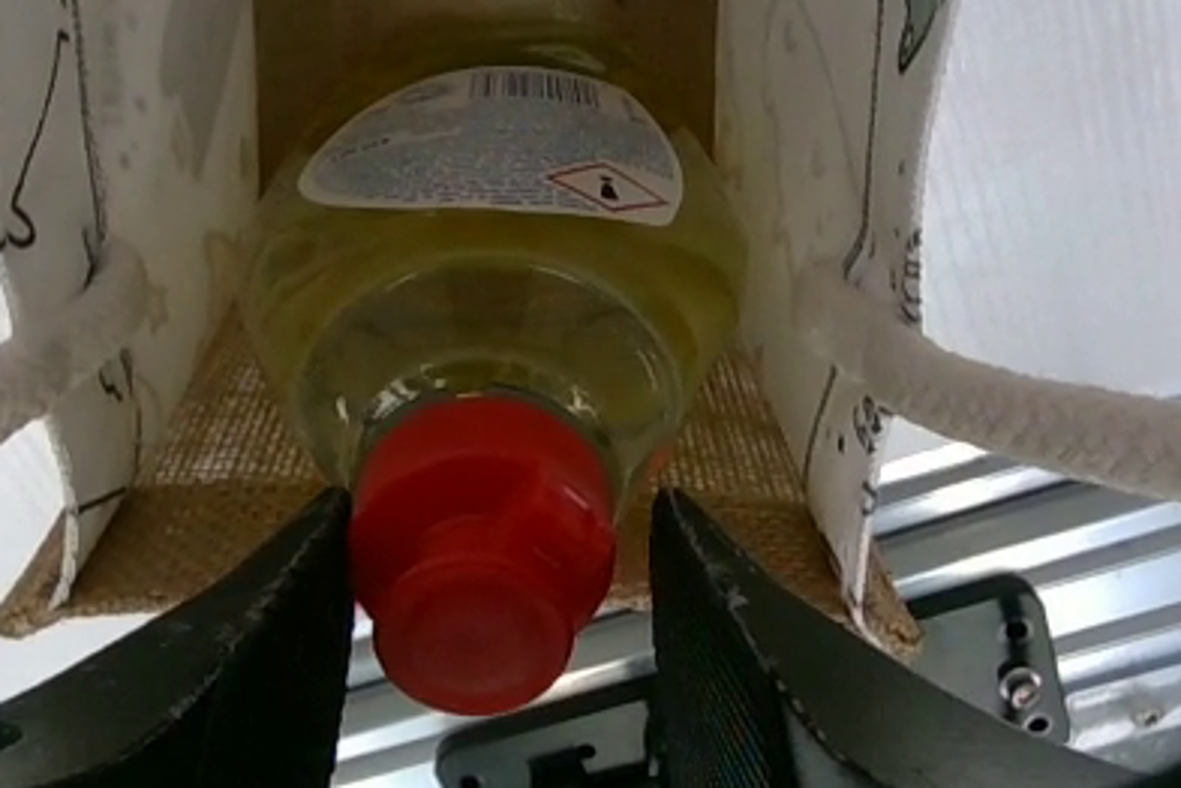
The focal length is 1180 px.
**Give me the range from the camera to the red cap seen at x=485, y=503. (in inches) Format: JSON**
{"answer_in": 5.2}

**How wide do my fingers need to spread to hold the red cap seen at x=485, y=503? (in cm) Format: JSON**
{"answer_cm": 3.0}

